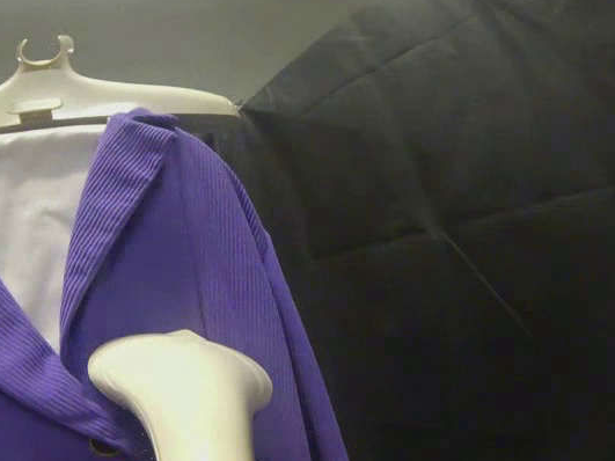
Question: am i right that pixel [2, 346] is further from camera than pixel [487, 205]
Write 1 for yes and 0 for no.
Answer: 0

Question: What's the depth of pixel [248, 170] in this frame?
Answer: Somewhere near 112.7 cm.

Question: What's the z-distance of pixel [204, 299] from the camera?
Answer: About 23.4 cm.

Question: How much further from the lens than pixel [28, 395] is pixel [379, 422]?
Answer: The gap is 48.1 cm.

